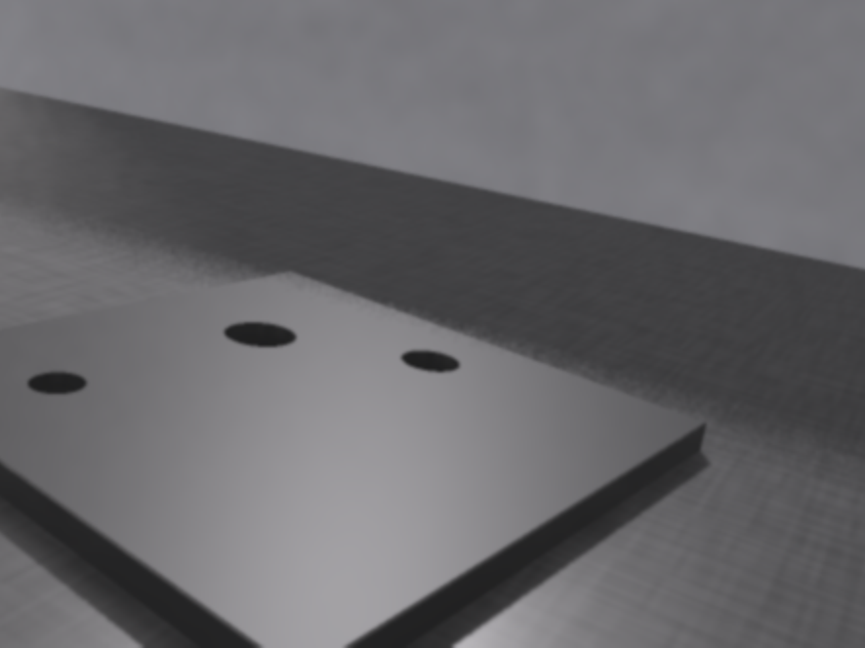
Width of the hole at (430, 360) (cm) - 2.0 cm
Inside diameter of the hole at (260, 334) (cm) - 2.5 cm
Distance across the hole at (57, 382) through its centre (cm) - 1.6 cm
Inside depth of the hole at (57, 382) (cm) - 0.5 cm
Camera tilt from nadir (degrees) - 72 degrees
